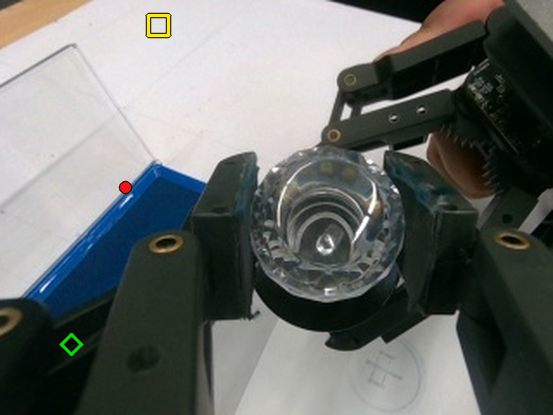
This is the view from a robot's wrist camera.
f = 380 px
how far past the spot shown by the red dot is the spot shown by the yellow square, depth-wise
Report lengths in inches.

5.4 in

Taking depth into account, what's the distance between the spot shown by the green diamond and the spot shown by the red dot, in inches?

8.4 in

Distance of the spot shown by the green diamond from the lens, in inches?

2.8 in

